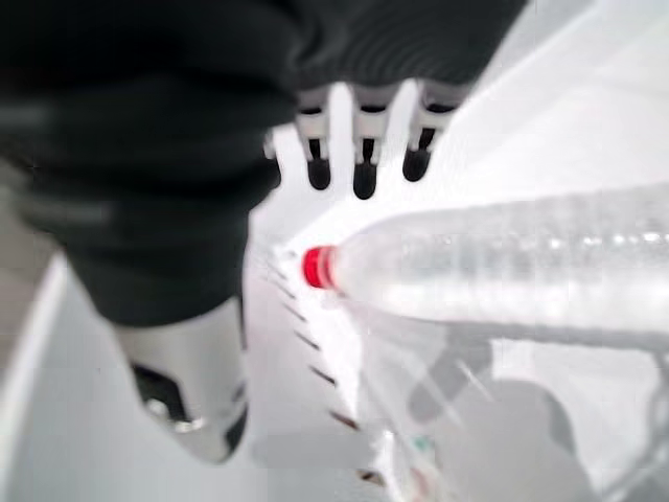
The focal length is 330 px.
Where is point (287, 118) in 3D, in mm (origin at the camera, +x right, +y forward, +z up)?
(-7, 66, 30)

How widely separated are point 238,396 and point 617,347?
12.8cm

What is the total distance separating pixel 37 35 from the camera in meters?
0.041

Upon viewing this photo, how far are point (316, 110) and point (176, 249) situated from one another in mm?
117

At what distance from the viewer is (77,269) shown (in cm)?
6.8

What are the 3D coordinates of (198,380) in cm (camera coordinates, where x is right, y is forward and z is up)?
(-3.2, 8.6, -3.0)

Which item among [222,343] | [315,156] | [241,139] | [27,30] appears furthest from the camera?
[315,156]

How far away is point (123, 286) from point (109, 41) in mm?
42

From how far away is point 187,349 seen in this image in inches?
3.13

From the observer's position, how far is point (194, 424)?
0.308 ft

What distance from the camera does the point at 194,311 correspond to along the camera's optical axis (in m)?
0.074

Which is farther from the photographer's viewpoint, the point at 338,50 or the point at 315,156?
the point at 315,156

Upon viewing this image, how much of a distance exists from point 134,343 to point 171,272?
2.5 cm

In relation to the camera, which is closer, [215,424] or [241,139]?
[241,139]

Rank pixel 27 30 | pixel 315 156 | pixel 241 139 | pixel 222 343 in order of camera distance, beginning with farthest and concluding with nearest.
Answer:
pixel 315 156, pixel 222 343, pixel 241 139, pixel 27 30

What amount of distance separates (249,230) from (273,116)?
26 millimetres

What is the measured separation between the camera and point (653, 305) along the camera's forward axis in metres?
0.091

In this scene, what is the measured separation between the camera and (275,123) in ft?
0.213

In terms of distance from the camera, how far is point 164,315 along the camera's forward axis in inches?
2.83

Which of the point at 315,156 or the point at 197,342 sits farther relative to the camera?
the point at 315,156

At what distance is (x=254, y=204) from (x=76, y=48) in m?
0.036

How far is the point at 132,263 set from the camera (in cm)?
6.4

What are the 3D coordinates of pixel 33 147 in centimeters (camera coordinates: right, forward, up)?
(-4.2, 4.8, 1.7)
